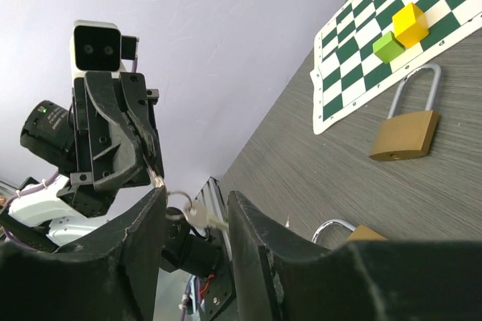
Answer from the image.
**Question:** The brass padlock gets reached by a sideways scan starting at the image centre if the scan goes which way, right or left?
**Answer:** Right.

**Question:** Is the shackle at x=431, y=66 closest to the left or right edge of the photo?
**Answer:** Right.

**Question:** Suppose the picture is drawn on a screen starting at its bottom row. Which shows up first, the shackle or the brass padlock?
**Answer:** The brass padlock.

